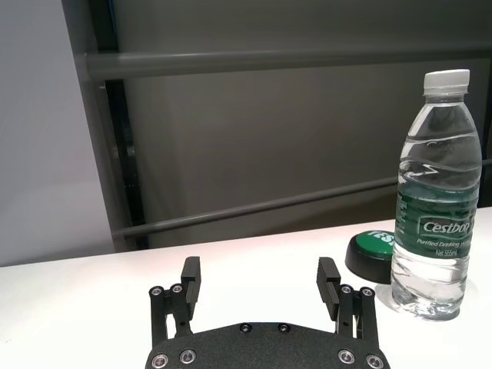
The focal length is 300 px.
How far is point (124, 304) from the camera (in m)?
0.34
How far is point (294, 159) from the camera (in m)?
0.94
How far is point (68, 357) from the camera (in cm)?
27.2
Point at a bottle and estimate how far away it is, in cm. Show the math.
Location: (435, 231)
Edge pixels: (428, 318), (447, 71)
Span in the image = √((447 - 428)² + (318 - 71)²) = 248 px
Actual span ≈ 21.6 cm
Distance = focal length × actual span / span in the image = 300 × 21.6 / 248 = 26.1 cm
